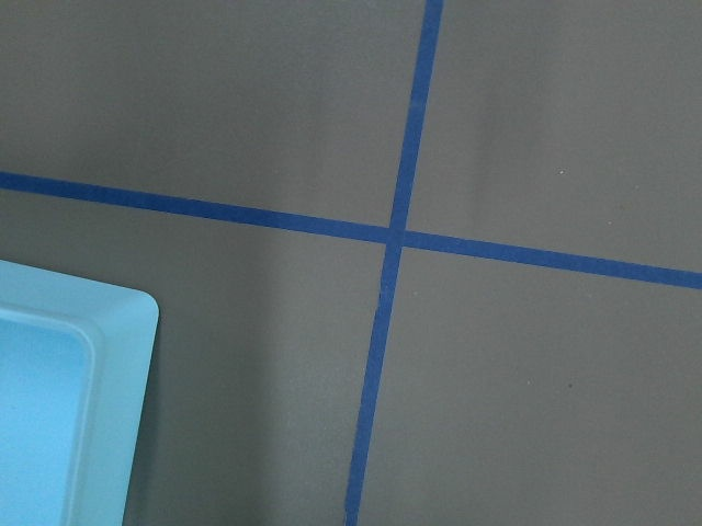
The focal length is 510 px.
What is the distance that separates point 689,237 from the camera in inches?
12.34

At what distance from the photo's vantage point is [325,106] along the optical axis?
30.0 cm

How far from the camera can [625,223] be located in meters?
0.312

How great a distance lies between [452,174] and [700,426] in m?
0.234

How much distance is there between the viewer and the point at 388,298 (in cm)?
31.7

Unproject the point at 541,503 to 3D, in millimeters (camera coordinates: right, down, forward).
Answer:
(127, 162, 337)

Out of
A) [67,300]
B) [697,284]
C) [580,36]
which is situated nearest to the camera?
[67,300]

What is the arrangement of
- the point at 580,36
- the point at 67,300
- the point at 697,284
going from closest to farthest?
the point at 67,300 → the point at 580,36 → the point at 697,284

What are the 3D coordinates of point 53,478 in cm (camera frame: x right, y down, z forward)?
(-19.2, 14.0, 32.4)

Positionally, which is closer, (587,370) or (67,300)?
(67,300)

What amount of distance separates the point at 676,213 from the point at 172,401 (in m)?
0.337

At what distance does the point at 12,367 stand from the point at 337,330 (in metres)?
0.205

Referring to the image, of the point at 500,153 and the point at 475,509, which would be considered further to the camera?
the point at 475,509

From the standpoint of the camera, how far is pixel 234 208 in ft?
1.010

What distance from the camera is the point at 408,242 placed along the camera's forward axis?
12.29 inches

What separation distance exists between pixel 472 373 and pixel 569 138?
0.157 meters

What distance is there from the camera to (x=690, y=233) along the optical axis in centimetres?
31.3

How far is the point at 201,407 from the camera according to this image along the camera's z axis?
12.79 inches

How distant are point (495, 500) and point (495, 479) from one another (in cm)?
1.5

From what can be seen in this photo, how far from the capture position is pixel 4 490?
326mm

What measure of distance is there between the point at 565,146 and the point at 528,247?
64 mm

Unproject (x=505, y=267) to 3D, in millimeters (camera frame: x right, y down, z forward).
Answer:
(96, 4, 315)

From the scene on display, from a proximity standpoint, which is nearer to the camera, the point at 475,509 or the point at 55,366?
the point at 55,366
